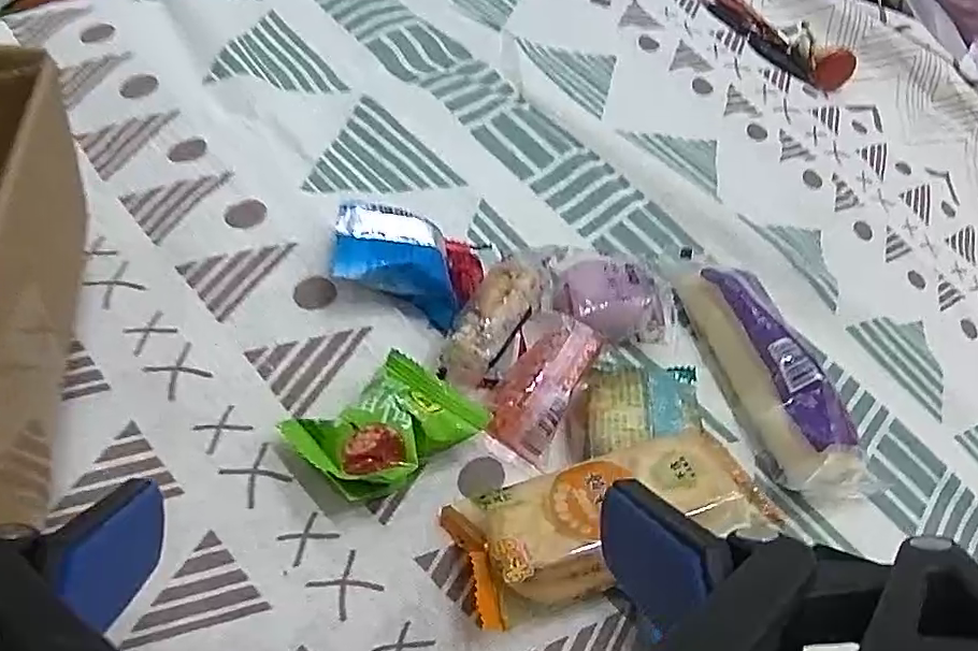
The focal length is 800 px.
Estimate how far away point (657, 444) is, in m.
0.243
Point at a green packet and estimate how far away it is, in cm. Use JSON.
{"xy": [382, 433], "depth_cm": 24.1}
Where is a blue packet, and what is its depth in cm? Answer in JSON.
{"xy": [392, 256], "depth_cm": 28.7}
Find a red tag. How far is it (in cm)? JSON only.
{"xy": [834, 69], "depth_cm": 52.5}
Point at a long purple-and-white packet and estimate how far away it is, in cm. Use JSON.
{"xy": [766, 379], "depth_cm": 29.7}
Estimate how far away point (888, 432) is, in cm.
31.4
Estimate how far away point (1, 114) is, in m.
0.225
